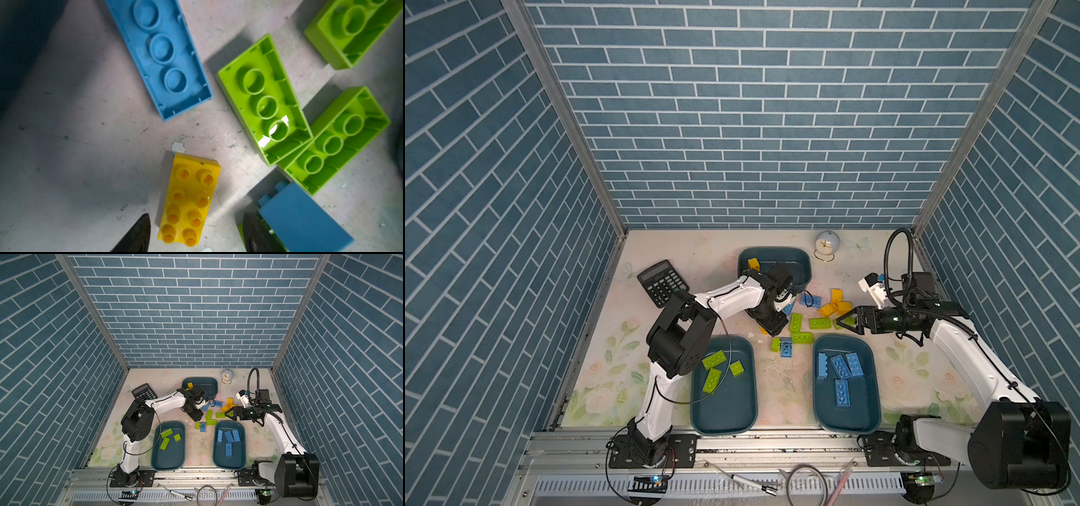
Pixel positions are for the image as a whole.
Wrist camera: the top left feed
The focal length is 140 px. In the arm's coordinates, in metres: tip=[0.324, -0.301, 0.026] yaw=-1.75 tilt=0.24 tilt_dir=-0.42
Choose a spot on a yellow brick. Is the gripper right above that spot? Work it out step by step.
Yellow brick: at (190, 196)
Where the gripper would land: (195, 216)
Offset right in the picture ≈ -0.003 m
Offset up in the picture ≈ 0.014 m
Picture right, in the arm's axes = (cos(yaw), sin(yaw)) = (cos(-1.75), sin(-1.75)) = (-0.178, -0.984)
Picture up, in the arm's axes = (-sin(yaw), cos(yaw)) = (0.984, -0.178)
Move = offset right × picture right + offset up × picture up = -0.003 × (-0.178, -0.984) + 0.014 × (0.984, -0.178) = (0.014, 0.000) m
Target = tip + move = (0.324, -0.301) + (0.014, 0.000) = (0.338, -0.301) m
Distance to move = √(0.014² + 0.000²) = 0.014 m
Lined up (within 0.02 m)? 0.014 < 0.02, so yes
